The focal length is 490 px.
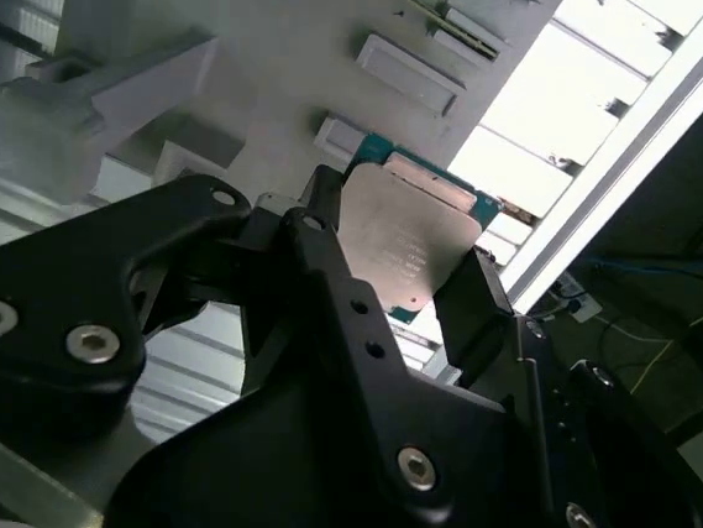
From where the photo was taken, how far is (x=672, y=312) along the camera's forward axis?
128.1cm

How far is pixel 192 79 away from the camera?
247mm

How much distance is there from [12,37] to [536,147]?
0.296 m

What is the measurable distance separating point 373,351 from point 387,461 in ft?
0.076

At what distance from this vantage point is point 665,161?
1049mm

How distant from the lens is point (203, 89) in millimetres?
266

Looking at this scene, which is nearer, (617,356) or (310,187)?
(310,187)

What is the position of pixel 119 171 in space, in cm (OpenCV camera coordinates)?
(-14.3, -5.7, 30.3)

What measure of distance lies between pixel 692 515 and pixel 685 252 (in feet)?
4.302

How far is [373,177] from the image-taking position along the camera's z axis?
0.450 feet

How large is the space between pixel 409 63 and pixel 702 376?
5.353 ft

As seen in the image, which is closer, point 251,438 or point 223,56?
point 251,438

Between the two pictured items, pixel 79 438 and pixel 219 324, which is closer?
pixel 79 438

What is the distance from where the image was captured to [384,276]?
0.511 feet

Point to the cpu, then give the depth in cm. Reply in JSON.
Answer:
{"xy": [407, 261], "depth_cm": 15.3}

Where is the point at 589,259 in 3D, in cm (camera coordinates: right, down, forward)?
(58.5, -1.2, 117.8)

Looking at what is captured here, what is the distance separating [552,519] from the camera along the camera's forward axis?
6.6 centimetres

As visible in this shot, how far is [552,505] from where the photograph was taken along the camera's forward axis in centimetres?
6.8
